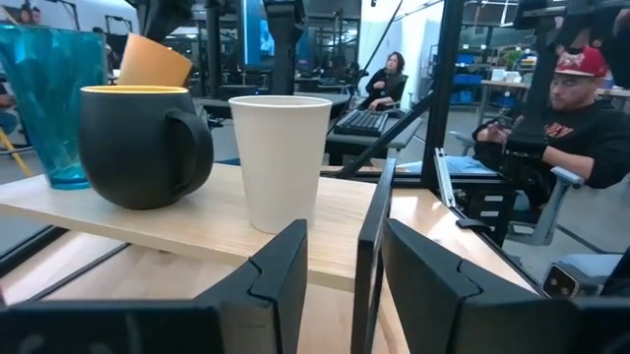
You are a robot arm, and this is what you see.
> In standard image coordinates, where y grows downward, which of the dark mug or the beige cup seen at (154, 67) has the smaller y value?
the beige cup
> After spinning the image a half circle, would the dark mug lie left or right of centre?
right
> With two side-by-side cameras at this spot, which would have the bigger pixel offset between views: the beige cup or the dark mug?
the dark mug
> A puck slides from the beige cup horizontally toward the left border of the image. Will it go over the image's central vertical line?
no
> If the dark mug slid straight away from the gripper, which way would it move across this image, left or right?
left
